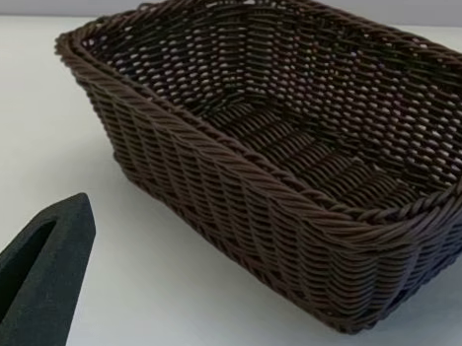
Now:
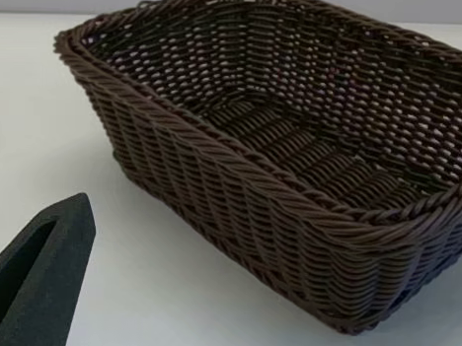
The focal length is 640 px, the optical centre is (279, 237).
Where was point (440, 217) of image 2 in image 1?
[438, 216]
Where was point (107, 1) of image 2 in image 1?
[107, 6]
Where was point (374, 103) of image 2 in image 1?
[373, 104]
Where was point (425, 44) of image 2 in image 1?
[424, 46]
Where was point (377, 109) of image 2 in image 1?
[376, 111]
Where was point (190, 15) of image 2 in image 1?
[189, 17]
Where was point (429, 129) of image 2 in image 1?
[428, 130]
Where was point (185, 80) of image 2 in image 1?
[184, 82]
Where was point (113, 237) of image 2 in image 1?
[113, 237]
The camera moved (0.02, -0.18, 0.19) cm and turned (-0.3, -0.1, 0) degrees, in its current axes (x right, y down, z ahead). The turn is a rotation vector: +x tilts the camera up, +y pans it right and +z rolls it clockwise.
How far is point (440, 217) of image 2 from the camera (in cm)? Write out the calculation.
In image 1: (438, 216)
Lens distortion: small
Without the rotation = (438, 216) rotated by (0.3, 0.1, 0) degrees = (439, 213)
Shift in y = 213 - 217 = -4 px, too small to triangulate
Depth ~ 27.4 cm
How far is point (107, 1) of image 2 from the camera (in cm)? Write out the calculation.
In image 1: (107, 6)
Lens distortion: small
Without the rotation = (107, 6) rotated by (0.3, 0.1, 0) degrees = (108, 2)
Shift in x = 108 - 107 = 1 px, too small to triangulate
Depth ~ 70.0 cm
